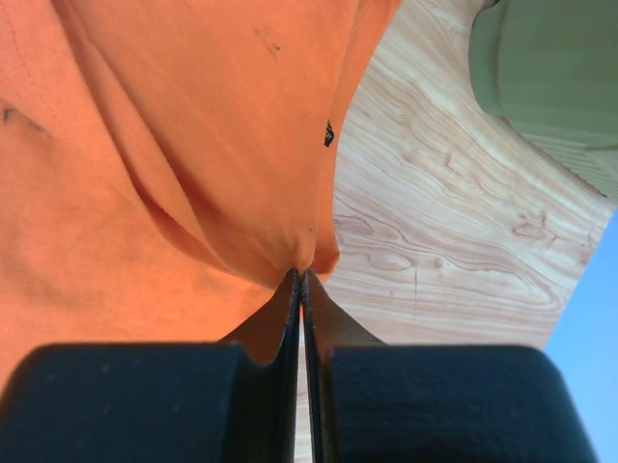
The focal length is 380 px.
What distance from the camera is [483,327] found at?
365mm

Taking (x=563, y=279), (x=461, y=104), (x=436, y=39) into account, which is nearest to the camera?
(x=436, y=39)

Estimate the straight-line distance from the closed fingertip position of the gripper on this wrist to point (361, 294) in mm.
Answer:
127

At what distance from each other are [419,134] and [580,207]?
0.26 metres

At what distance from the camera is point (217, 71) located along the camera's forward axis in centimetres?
17.6

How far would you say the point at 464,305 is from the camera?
1.106 feet

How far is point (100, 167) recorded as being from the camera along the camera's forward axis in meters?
0.16

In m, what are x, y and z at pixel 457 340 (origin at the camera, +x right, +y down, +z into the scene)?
(0.143, 0.104, 0.349)

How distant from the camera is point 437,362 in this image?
0.03 m

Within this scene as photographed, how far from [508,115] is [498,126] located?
45 mm

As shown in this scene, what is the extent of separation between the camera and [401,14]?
21.1 centimetres

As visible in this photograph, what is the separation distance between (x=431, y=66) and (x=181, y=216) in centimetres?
17.7

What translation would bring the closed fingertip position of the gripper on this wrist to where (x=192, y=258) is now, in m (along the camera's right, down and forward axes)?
(-0.056, -0.006, 0.043)

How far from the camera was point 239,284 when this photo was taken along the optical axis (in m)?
0.21

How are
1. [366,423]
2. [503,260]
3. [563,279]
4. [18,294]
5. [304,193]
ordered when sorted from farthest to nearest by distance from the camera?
[563,279] > [503,260] > [304,193] > [18,294] > [366,423]

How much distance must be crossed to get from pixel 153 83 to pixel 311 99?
3.10 inches

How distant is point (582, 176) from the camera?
0.30m

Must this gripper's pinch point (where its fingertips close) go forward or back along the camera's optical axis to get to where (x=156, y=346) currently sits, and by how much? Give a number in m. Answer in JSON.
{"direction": "back", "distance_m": 0.115}

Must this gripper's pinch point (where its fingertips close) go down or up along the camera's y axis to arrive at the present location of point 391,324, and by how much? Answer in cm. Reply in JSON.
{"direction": "down", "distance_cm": 5.4}

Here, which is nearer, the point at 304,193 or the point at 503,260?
the point at 304,193

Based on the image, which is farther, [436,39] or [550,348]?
[550,348]

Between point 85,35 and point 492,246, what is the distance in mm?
326

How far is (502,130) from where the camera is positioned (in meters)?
0.29

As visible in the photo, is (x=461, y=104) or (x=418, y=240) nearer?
(x=461, y=104)

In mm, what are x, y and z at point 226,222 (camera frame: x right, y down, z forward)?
(-40, -4, 193)

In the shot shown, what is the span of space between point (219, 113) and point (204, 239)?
62 mm

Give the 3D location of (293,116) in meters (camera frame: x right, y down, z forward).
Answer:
(-0.006, -0.060, 0.198)
